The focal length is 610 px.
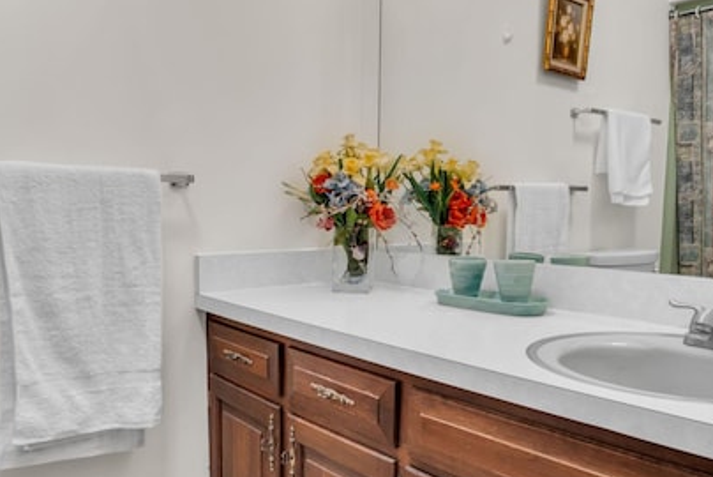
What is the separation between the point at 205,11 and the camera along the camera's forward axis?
5.90ft

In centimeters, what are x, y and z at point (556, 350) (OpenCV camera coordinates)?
(38, 21, 120)

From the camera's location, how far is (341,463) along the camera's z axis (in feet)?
4.53

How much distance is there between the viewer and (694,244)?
4.56ft

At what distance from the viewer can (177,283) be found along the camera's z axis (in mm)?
1806

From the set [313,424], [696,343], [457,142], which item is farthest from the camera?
[457,142]

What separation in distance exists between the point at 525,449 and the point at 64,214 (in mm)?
1179

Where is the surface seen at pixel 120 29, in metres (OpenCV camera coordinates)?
(-0.66, -0.58, 1.65)

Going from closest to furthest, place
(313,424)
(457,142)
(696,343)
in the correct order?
(696,343) < (313,424) < (457,142)

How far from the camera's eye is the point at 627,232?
1512 millimetres

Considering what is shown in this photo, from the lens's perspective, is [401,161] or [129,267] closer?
[129,267]

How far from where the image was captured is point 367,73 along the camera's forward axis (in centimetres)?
219

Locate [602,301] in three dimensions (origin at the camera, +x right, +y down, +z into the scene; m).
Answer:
(0.60, 0.15, 1.54)

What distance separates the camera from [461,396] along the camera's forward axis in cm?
111

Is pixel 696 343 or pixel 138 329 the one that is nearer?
pixel 696 343

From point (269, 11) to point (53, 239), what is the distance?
975 millimetres

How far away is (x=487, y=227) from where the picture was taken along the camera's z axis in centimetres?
182

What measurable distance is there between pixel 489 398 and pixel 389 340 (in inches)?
10.1

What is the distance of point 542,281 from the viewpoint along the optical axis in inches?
65.3

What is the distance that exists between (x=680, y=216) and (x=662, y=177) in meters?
0.10

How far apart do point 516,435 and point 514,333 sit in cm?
36

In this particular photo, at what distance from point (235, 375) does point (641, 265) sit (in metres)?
1.09
